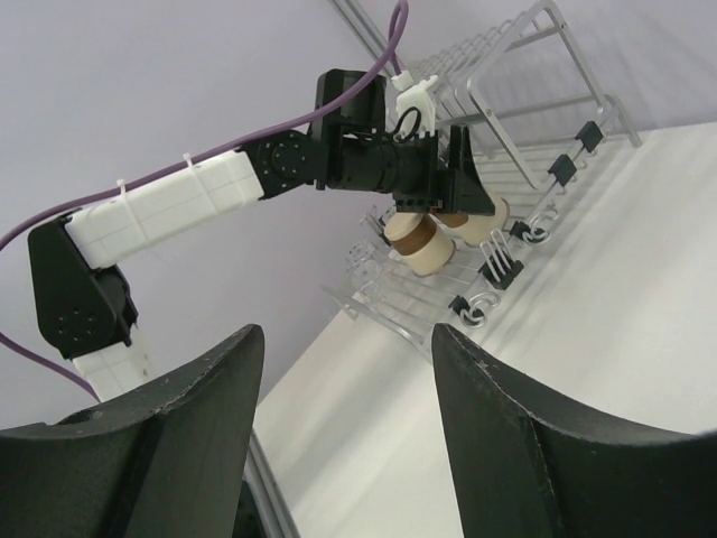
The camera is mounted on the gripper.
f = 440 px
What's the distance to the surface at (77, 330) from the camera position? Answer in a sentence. It's 0.405 metres away.
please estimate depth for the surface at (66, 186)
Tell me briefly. 0.692 metres from the camera.
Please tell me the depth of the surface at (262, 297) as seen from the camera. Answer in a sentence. The depth is 0.847 metres.
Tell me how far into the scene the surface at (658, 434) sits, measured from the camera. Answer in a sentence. It's about 0.067 metres away.
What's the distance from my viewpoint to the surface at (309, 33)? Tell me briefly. Looks like 0.809 metres.
